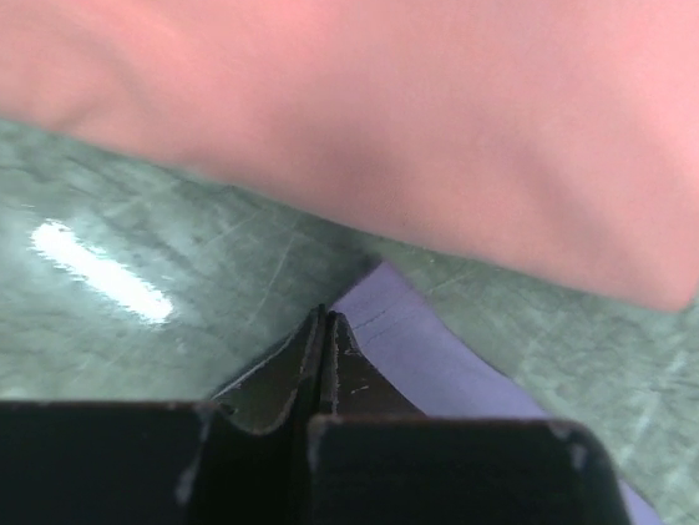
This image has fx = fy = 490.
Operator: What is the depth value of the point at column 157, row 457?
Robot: 3.2 cm
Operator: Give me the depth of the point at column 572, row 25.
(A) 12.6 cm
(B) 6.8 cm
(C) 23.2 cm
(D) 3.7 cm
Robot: (A)
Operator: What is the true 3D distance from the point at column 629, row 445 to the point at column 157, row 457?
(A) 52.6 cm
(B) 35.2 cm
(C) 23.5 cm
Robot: (C)
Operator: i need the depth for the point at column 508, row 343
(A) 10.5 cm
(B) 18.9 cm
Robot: (B)
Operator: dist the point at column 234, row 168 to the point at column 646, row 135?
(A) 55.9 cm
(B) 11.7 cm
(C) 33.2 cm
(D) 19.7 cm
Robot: (B)
